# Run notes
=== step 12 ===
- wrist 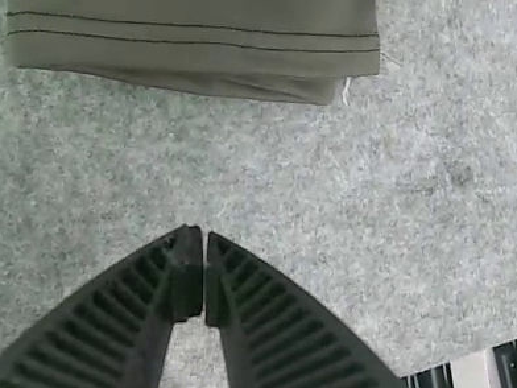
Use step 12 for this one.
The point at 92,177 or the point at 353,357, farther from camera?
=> the point at 92,177
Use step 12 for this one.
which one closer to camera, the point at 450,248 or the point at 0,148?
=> the point at 0,148
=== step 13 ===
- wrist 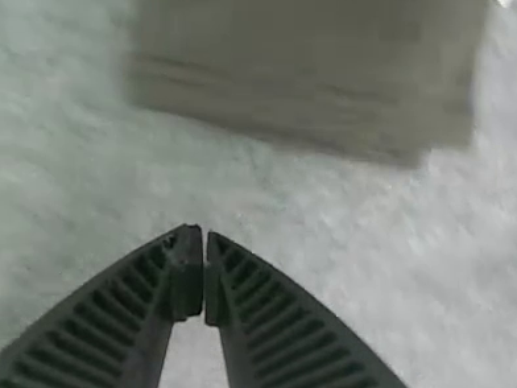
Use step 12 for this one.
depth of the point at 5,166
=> 25.2 cm
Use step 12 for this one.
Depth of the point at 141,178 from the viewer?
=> 26.9 cm
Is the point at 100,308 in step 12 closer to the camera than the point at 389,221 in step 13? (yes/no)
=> yes
